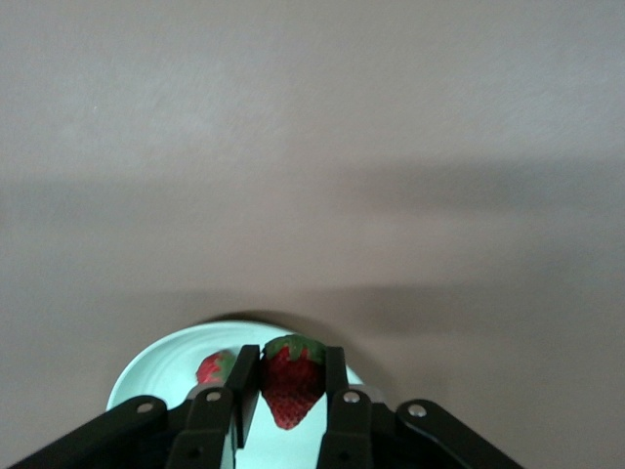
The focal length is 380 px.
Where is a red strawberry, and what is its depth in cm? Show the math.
Location: (294, 359)
Edges: (292, 335), (292, 427)
Size in the image = 427 - 335 = 92 px
Real size ≈ 3.6 cm
Depth = focal length · real size / size in the image = 380 · 3.6 / 92 = 14.9 cm
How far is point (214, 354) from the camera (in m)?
0.26
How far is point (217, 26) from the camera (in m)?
0.22
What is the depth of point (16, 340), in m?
0.28
